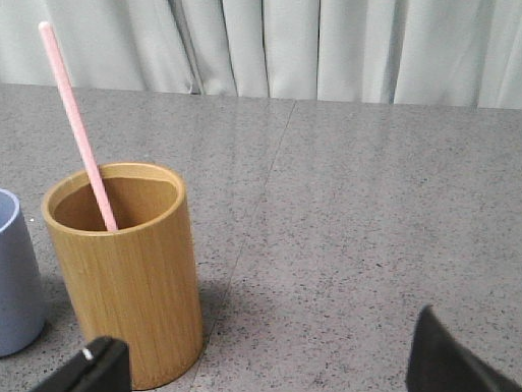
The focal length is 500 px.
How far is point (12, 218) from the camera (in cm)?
32.3
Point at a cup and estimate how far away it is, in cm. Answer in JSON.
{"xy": [129, 276], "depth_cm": 28.3}
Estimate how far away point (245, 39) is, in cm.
70.3
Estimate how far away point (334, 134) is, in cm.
64.3
